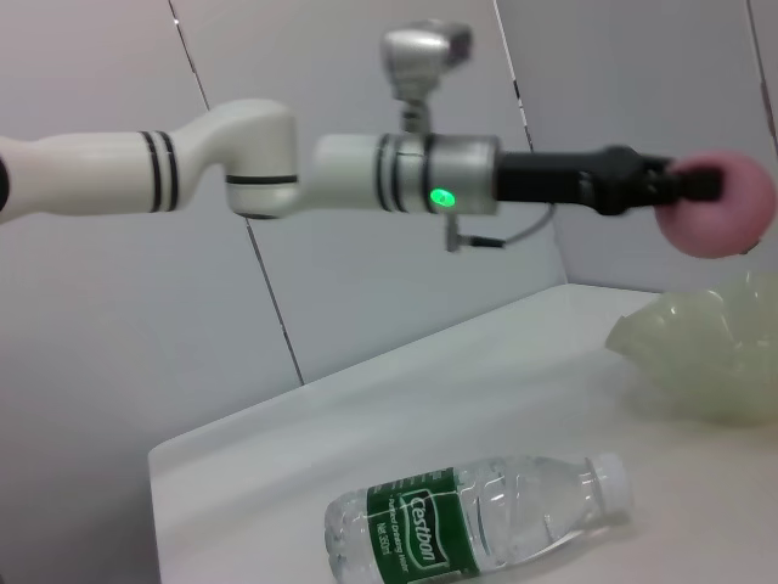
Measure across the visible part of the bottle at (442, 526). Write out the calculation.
Actual span ≈ 18.8 cm
Endpoints: (328, 552), (627, 484)
Span in the image = √((627 − 328)² + (552 − 484)²) = 307 px
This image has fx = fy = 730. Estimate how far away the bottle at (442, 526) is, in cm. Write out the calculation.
Depth = focal length × actual span ÷ span in the image = 730 × 18.8 ÷ 307 = 44.7 cm
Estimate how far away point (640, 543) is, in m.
0.41
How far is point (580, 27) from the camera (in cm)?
83.7
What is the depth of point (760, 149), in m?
0.67
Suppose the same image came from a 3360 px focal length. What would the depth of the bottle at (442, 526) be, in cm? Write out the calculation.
Depth = focal length × actual span ÷ span in the image = 3360 × 18.8 ÷ 307 = 205.8 cm
